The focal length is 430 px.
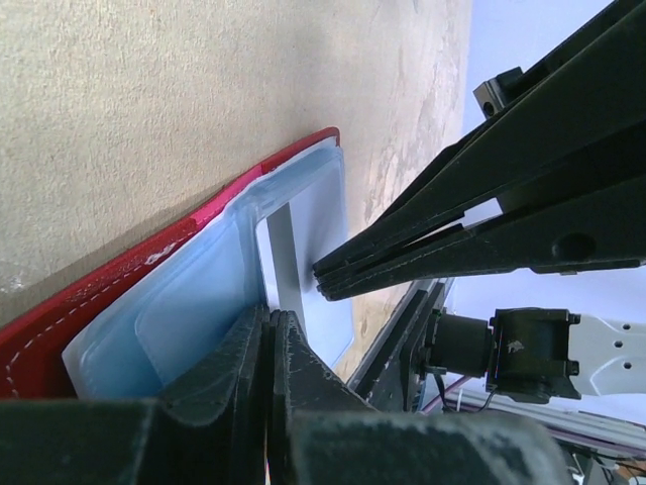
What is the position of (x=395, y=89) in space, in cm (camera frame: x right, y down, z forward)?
(4.8, -10.4, 29.9)

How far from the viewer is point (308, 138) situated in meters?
0.18

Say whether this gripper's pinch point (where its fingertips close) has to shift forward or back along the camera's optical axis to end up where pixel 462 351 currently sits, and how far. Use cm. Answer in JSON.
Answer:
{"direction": "forward", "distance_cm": 30.9}

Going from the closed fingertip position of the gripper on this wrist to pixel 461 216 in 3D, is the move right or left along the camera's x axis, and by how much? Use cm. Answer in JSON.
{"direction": "right", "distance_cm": 5.8}

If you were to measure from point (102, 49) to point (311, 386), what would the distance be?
81mm

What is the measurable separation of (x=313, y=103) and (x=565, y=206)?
4.32 inches

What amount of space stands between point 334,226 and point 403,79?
0.18 meters

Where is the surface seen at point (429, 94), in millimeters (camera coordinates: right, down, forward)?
(97, -137, 408)

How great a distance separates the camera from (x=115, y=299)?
9.1 centimetres

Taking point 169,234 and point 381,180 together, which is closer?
point 169,234

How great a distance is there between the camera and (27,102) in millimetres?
75

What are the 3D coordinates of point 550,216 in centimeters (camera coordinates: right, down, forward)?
(5.7, -0.7, 11.4)

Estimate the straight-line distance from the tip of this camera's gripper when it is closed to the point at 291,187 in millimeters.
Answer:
45

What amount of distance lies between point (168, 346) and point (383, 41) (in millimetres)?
228

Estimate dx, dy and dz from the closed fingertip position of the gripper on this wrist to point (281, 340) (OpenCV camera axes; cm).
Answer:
(0.7, -0.1, -3.9)

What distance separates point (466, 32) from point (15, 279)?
2.085 ft

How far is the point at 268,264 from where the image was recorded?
13.8 centimetres

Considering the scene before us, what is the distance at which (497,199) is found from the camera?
0.13m

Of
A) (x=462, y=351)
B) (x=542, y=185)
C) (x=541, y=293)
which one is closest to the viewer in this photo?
(x=542, y=185)

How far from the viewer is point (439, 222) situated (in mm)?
130

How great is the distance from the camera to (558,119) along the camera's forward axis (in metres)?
0.11

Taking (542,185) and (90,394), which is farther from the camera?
(542,185)

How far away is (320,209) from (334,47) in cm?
8.1

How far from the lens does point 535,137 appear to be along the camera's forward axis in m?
0.11

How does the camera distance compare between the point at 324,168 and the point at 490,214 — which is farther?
the point at 324,168

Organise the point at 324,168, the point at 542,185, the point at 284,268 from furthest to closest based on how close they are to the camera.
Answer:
the point at 324,168 → the point at 284,268 → the point at 542,185

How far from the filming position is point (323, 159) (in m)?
0.18
